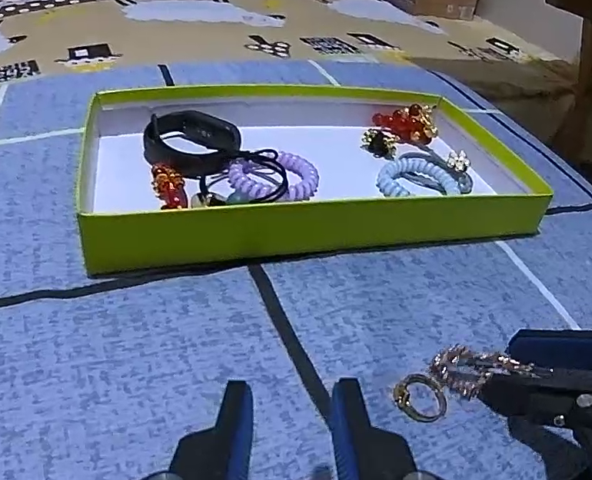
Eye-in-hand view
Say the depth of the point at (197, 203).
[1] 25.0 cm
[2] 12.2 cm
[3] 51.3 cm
1
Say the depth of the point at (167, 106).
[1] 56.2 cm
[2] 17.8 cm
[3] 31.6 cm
3
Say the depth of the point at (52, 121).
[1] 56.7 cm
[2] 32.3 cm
2
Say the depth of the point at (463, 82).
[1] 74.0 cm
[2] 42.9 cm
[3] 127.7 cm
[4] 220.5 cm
1
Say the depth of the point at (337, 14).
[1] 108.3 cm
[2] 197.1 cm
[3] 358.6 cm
1
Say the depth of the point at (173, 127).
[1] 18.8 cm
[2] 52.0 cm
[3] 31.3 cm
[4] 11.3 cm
3
